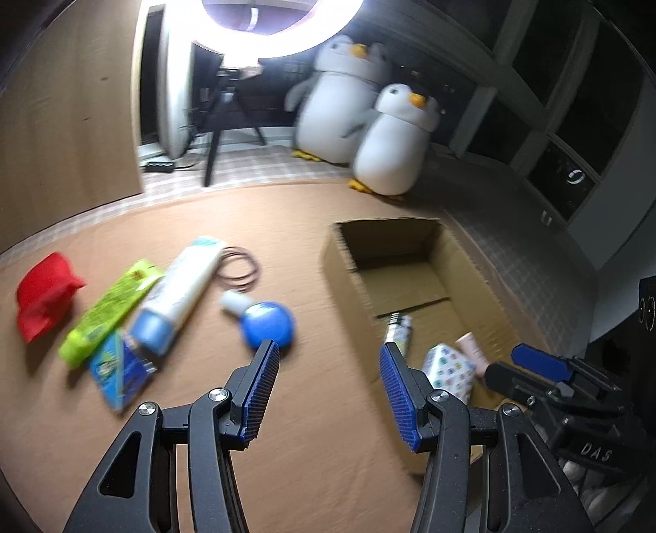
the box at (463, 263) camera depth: 0.288 metres
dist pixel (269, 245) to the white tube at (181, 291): 0.126 metres
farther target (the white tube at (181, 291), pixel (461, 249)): Pixel (461, 249)
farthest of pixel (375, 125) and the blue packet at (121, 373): Pixel (375, 125)
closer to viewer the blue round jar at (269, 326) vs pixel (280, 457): Pixel (280, 457)
